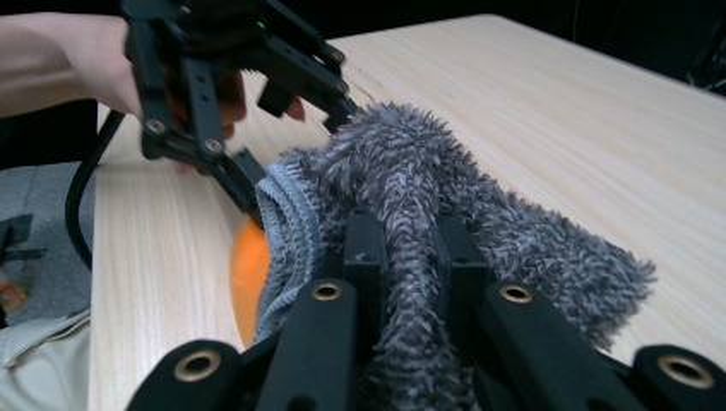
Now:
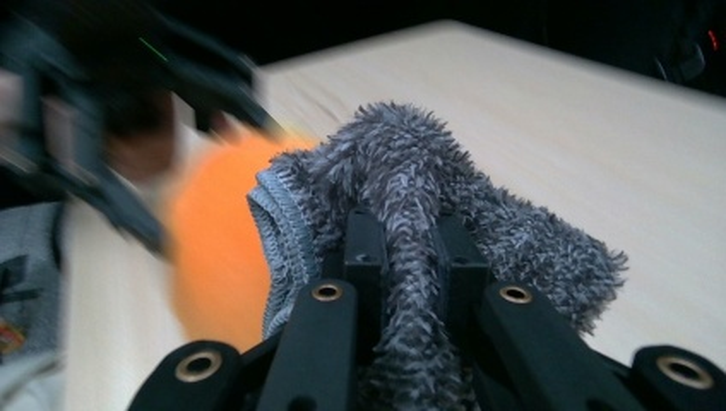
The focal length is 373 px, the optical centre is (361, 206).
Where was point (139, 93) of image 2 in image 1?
moved
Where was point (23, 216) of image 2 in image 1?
[28, 175]
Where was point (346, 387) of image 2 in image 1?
on the gripper
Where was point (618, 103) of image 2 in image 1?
[672, 106]
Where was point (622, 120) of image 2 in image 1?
[677, 124]
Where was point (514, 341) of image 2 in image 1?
on the gripper
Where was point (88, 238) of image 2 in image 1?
[111, 203]
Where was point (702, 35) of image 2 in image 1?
out of view
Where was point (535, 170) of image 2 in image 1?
[586, 169]
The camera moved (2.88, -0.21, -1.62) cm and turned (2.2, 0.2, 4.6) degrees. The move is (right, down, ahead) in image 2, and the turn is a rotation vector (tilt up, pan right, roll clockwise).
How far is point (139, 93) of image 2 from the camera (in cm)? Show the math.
Same point in image 1: it moved, so can't triangulate
Depth by eye ~ 19.2 cm
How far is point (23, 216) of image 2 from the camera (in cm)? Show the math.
Same point in image 1: (28, 175)
Lens distortion: small
Without the rotation = (28, 175) rotated by (-2.2, -0.2, -4.6) degrees = (25, 216)
Parallax in x = 25 - 23 = 2 px, too small to triangulate
Depth by eye ~ 147.5 cm
